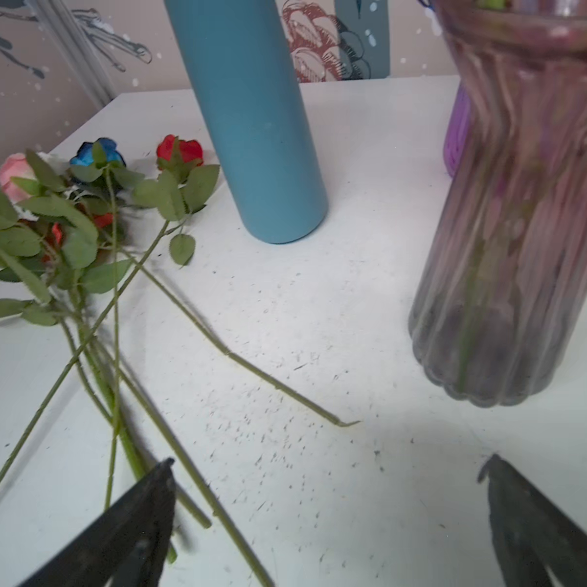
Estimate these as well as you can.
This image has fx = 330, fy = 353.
Left or right: where is the thin stem at [182, 455] relative to the jaws?
Going by the photo, left.
Up or down from the gripper's aim in the wrist cam: how far to the teal cylinder vase at [231, 37]? A rough figure will do.
You need 0.13 metres up.
What's the move from fingertips to the pink vase at [576, 84], per gripper axis? A rough figure will do.
It's 0.06 metres to the right, 0.09 metres up and 0.04 metres forward.
For the teal cylinder vase at [231, 37], what's the left/right correction for the gripper? A rough figure will do.
From here, 0.07 metres to the left.
Is the gripper going to be short of the thin stem at [182, 455] even after moving 0.26 metres in the direction it points? Return a boolean.
false
How far in the gripper's pointing direction does the teal cylinder vase at [231, 37] lie beyond the fingertips? A rough figure will do.
0.21 metres forward.
